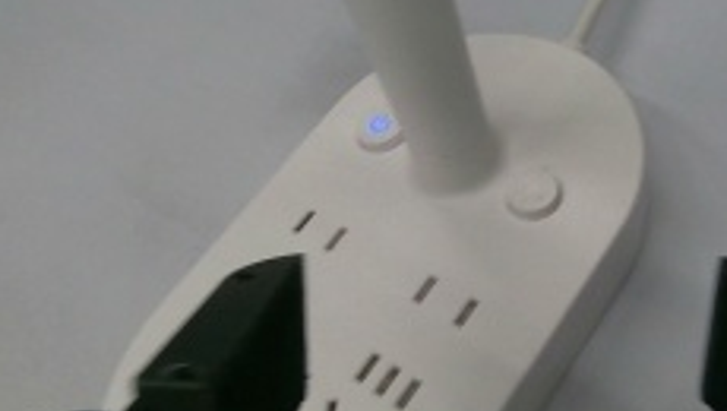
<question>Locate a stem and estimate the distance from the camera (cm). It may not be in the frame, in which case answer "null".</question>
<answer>x=403, y=11, 14 centimetres</answer>
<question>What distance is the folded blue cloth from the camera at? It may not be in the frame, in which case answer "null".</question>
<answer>null</answer>
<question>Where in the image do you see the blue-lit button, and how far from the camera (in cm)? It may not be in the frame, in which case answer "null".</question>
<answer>x=377, y=128, 20 centimetres</answer>
